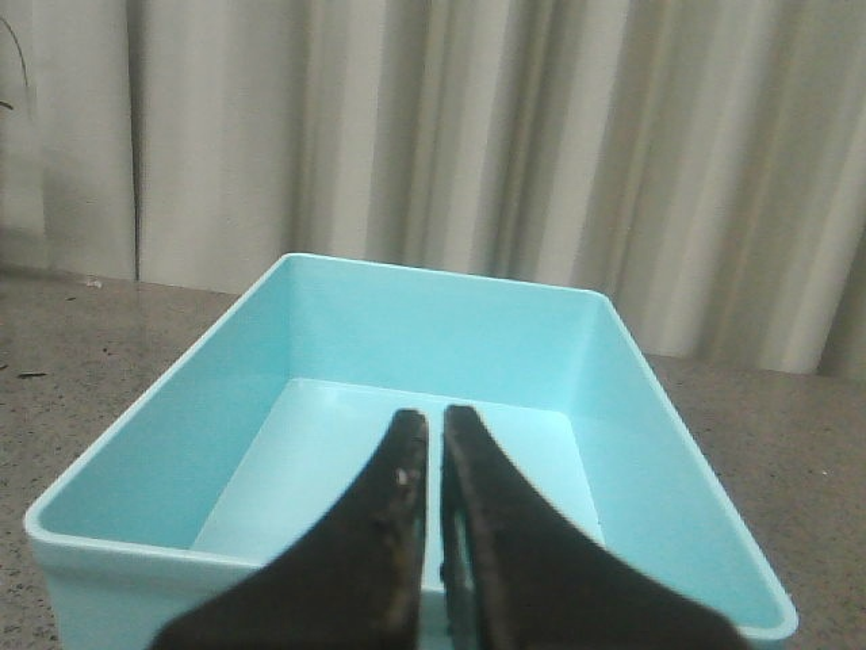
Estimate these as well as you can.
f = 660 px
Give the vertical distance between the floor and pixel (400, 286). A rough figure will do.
9 cm
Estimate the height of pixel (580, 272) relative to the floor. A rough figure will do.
8 cm
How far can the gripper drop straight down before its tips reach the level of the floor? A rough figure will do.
19 cm
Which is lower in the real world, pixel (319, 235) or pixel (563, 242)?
pixel (319, 235)
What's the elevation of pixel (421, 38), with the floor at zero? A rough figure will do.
27 cm
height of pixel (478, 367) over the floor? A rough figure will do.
4 cm
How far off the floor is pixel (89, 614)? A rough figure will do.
7 cm
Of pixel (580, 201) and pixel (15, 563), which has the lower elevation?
pixel (15, 563)
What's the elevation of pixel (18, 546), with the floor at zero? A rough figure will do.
0 cm
